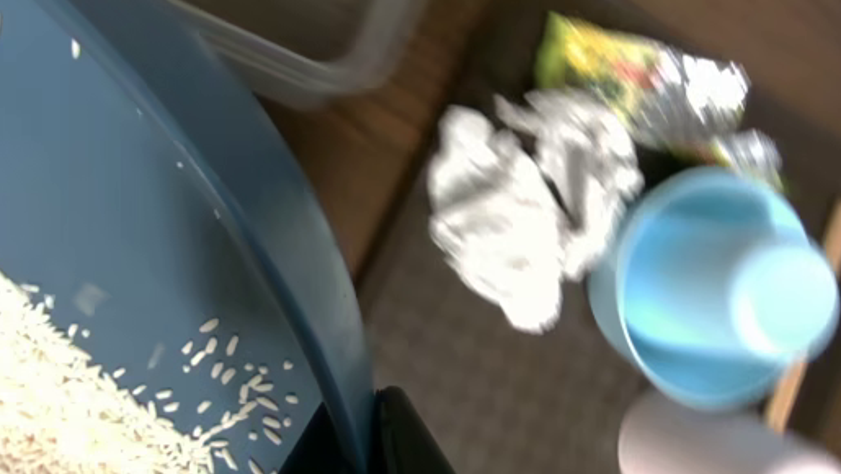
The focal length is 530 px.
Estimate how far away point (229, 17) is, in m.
0.274
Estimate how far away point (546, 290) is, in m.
0.280
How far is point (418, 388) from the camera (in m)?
0.290
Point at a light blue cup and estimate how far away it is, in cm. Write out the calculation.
Pixel: (712, 223)
Opposite edges: (640, 201), (780, 374)
Span in the image = sqrt((780 - 640)^2 + (374 - 201)^2) = 223 px
True span: about 11.9 cm
Distance = focal length * true span / span in the image = 530 * 11.9 / 223 = 28.3 cm
